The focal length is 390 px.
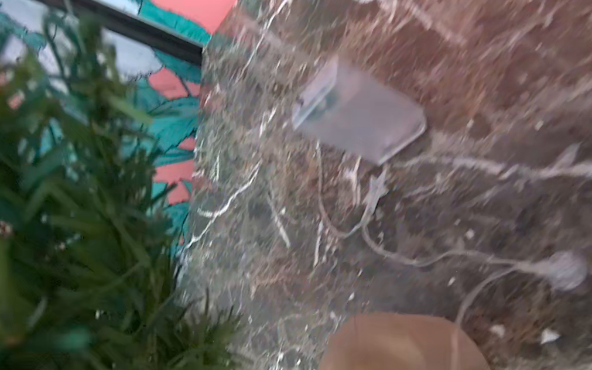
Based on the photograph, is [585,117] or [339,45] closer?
[585,117]

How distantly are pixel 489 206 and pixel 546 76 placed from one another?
0.230 ft

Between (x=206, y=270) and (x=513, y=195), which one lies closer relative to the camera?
(x=513, y=195)

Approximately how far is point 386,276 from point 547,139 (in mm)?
137

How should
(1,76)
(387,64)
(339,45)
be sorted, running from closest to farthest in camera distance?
(1,76)
(387,64)
(339,45)

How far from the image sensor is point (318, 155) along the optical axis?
1.282 ft

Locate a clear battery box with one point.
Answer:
(355,119)

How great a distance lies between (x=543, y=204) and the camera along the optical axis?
0.180 meters

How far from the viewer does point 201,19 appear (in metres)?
0.788

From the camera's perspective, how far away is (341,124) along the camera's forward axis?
0.266 m

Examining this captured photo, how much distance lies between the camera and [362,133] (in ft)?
0.896

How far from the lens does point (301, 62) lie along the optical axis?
457 millimetres

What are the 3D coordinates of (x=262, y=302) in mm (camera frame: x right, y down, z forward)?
(-34, 123, 441)

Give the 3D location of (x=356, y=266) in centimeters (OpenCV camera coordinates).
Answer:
(4.9, 6.1, 30.6)

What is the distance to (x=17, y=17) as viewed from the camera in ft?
2.483

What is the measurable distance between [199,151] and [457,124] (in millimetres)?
568

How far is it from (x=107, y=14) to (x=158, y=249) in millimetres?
773

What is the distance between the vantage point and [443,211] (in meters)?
0.238
